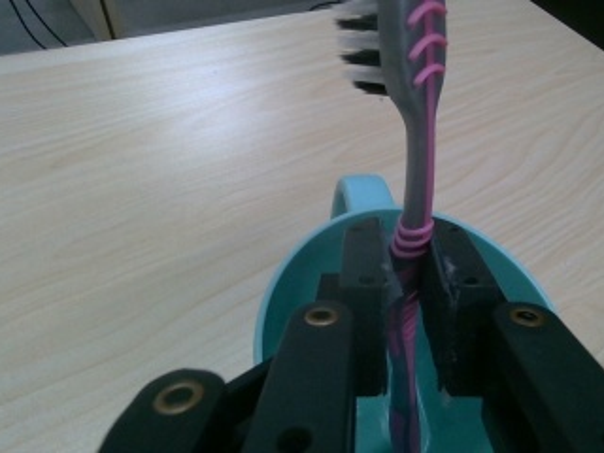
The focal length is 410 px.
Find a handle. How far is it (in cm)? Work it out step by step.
Position in the image: (361, 189)
Edges: (335, 198), (387, 188)
Size in pixels = √((387 − 335)² + (198 − 188)²) = 53 px
True size ≈ 2.0 cm
Depth = focal length × true size ÷ size in pixels = 410 × 2.0 ÷ 53 = 15.5 cm
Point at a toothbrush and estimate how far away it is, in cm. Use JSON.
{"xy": [393, 42], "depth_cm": 7.7}
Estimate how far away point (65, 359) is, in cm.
17.7
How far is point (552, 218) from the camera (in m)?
0.29
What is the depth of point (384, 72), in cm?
8.2
